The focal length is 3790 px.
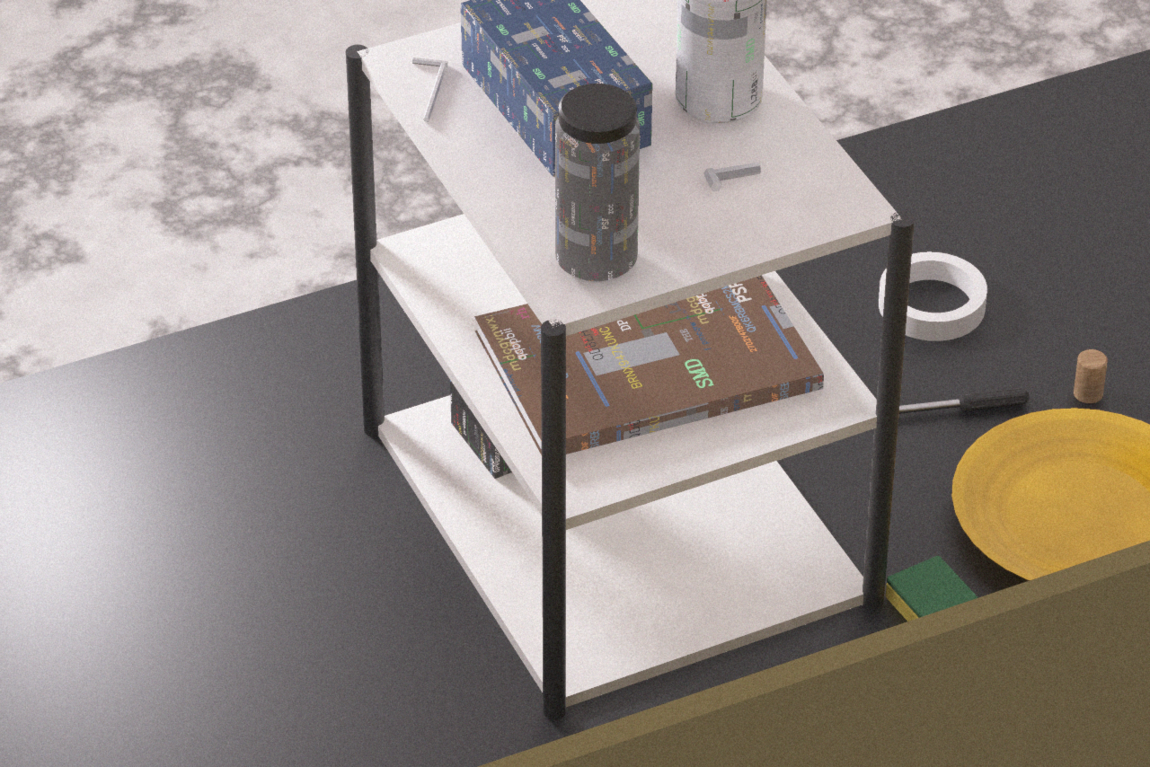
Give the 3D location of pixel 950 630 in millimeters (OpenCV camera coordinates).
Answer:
(264, 173, 2656)

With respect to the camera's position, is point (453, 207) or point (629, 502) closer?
point (629, 502)

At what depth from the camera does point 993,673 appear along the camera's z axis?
8.886 ft

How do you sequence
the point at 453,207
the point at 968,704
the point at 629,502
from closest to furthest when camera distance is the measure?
the point at 968,704 < the point at 629,502 < the point at 453,207

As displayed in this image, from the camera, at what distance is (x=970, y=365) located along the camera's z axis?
3.520 meters

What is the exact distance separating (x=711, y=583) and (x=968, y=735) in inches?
22.77

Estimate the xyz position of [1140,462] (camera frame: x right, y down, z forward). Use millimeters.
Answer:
(509, 71, 3410)

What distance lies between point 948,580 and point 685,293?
472 mm

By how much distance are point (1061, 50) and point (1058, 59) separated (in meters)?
0.022

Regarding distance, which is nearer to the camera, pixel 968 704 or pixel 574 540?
pixel 968 704

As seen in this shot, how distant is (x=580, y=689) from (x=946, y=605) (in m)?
0.326

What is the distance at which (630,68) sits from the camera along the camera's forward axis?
119.74 inches

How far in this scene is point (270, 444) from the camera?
135.42 inches

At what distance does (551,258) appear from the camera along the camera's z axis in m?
2.967

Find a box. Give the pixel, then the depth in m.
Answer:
(544, 64), 3.046 m

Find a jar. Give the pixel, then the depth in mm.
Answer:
(597,182), 2872 mm

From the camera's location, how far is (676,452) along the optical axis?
3109 millimetres

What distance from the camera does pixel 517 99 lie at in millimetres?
3059

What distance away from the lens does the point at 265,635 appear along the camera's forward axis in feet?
10.699
